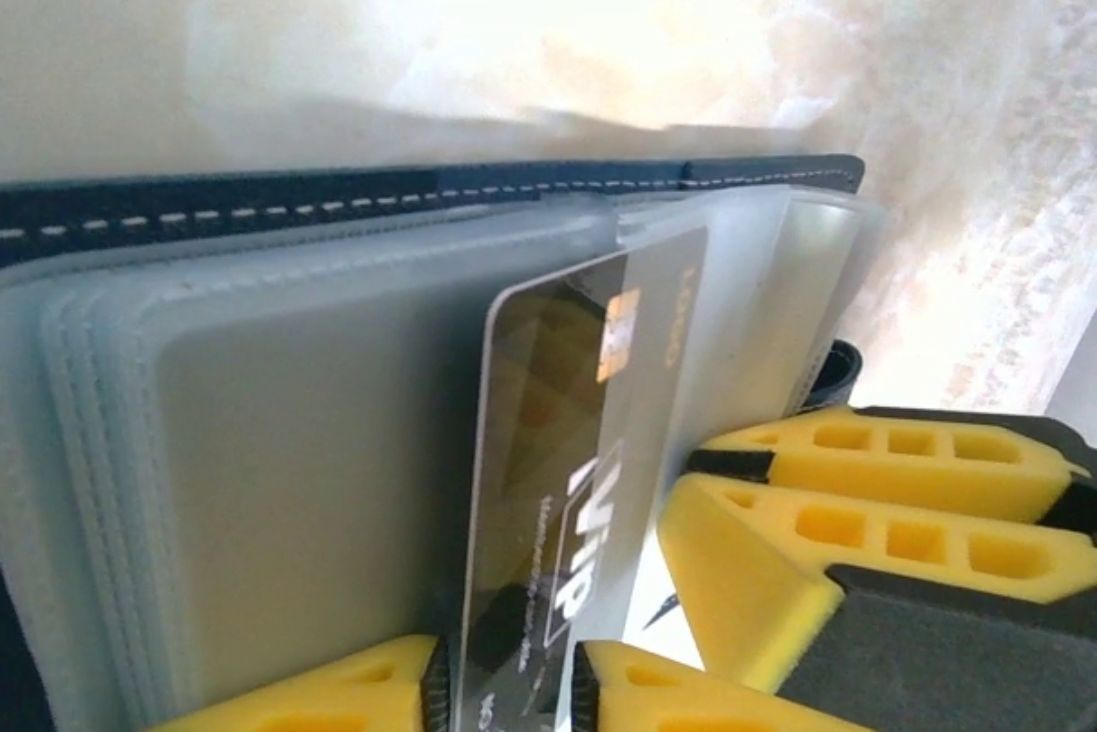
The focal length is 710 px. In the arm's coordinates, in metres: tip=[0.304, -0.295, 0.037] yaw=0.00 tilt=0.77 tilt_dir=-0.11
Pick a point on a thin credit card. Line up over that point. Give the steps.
Thin credit card: pixel (584, 342)
Spot straight below the gripper: (497, 659)
Offset right in the picture: about 0.015 m
Offset up in the picture: about 0.042 m
Picture right, in the arm's axes = (cos(yaw), sin(yaw)) = (cos(0.00), sin(0.00)) = (1.000, 0.000)
Picture up, in the arm's axes = (-sin(yaw), cos(yaw)) = (0.000, 1.000)
Move = offset right * picture right + offset up * picture up = 0.015 * (1.000, 0.000) + 0.042 * (0.000, 1.000) = (0.015, 0.042) m
Target = tip + move = (0.304, -0.295) + (0.015, 0.042) = (0.319, -0.253) m
Length of the move = sqrt(0.015^2 + 0.042^2) = 0.045 m
Lined up to begin with (within 0.02 m)? 0.045 >= 0.02, so no
